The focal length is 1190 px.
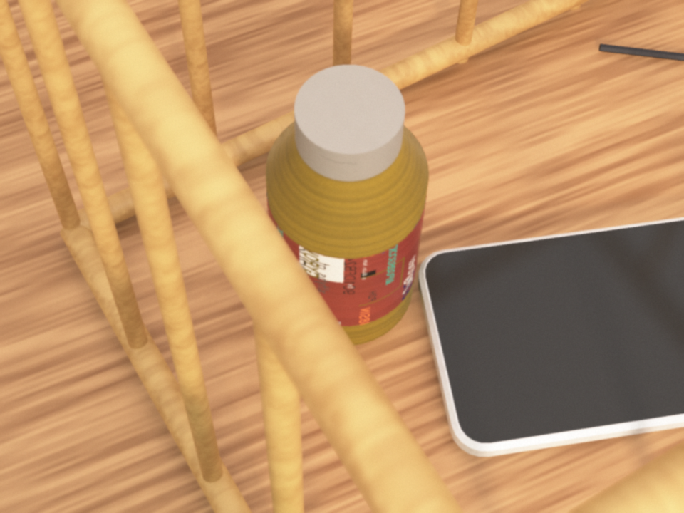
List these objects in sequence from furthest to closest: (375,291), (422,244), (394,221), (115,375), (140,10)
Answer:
(140,10) > (422,244) > (115,375) > (375,291) > (394,221)

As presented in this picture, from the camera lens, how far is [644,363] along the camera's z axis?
38.6 cm

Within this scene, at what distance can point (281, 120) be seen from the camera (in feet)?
1.404

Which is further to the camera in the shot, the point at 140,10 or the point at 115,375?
the point at 140,10

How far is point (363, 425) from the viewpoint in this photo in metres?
0.150

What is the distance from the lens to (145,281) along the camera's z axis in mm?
407

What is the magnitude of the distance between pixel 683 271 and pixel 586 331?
0.042m

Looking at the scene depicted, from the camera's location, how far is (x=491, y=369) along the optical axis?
0.384 meters

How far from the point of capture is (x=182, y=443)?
14.50 inches

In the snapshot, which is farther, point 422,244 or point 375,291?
point 422,244

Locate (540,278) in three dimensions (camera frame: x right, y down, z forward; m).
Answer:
(0.067, 0.007, 0.401)

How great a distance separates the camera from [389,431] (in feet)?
0.490

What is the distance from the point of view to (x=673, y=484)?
0.481 feet

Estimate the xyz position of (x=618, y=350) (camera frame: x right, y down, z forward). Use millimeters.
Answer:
(90, 31, 388)

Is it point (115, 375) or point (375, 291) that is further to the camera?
point (115, 375)

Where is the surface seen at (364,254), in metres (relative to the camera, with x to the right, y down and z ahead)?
(0.006, -0.001, 0.344)

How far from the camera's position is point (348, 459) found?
15.0cm

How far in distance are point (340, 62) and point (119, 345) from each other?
123 mm

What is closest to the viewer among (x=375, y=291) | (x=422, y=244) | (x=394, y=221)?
(x=394, y=221)

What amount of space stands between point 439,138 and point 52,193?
142 mm

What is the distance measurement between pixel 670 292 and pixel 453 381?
0.267ft

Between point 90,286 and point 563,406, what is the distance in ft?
0.524
